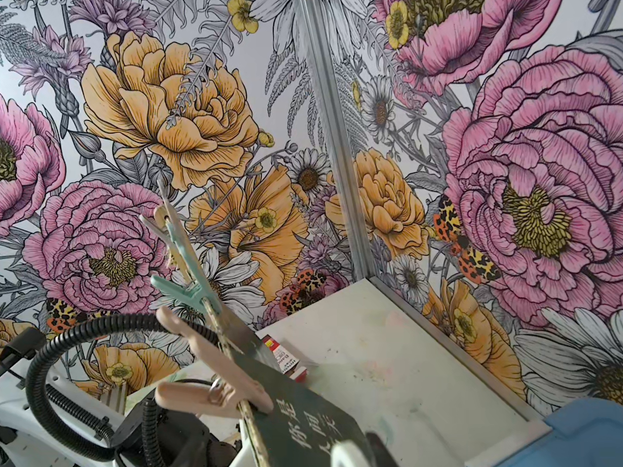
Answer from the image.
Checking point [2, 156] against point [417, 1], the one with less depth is point [417, 1].
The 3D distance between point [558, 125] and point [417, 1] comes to 258 mm.
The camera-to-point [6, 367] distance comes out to 336 mm.
